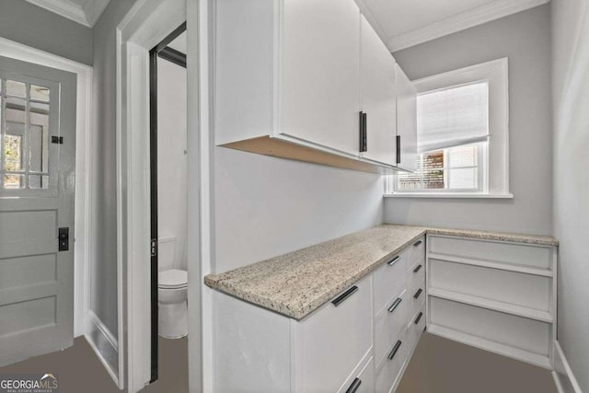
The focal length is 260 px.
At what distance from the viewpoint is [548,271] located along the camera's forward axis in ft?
6.19

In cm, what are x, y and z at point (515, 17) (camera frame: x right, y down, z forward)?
(184, -148, 218)

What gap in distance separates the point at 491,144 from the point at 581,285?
1309mm

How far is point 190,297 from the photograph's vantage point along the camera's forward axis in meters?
1.16

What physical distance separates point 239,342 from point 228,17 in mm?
1280

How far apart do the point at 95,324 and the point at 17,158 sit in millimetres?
1366

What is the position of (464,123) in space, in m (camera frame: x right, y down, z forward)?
(1.56, -0.67, 2.40)

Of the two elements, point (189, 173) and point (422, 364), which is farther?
point (422, 364)

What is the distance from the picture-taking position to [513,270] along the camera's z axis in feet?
6.56

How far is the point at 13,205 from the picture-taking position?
1.85 meters

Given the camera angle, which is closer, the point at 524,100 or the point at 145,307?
the point at 145,307

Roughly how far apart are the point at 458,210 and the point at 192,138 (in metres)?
2.37

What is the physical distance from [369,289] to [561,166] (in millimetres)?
1634

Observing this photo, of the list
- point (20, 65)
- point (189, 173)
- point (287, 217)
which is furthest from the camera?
point (20, 65)

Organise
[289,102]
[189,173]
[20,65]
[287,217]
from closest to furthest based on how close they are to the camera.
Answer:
[289,102], [189,173], [287,217], [20,65]

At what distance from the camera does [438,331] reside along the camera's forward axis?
2.32 meters

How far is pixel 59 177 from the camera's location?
2.06 metres

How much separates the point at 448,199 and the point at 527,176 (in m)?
0.59

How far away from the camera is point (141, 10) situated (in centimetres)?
143

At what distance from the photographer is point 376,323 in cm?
130

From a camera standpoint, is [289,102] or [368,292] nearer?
[289,102]

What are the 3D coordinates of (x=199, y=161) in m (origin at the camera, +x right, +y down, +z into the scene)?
(-0.40, -0.15, 1.10)

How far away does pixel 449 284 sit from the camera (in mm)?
2301
